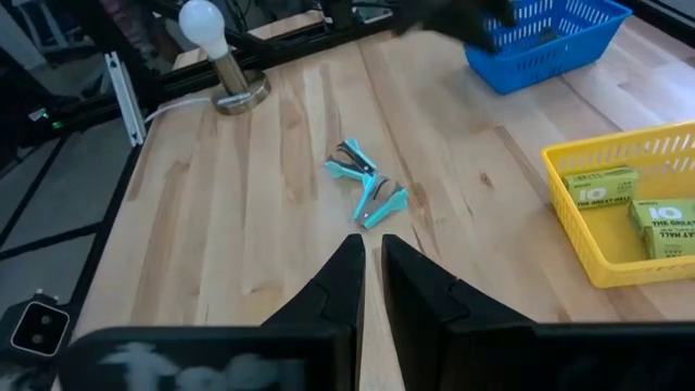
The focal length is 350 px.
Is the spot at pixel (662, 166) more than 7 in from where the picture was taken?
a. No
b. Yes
b.

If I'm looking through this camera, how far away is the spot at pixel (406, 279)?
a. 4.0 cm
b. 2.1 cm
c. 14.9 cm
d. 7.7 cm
d.

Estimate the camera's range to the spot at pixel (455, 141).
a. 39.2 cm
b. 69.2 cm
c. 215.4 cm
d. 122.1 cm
a.

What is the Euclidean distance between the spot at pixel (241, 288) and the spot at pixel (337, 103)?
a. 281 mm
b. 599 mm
a.

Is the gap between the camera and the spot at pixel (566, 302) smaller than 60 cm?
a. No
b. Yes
b.

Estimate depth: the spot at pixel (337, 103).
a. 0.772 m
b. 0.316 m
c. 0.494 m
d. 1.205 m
c.

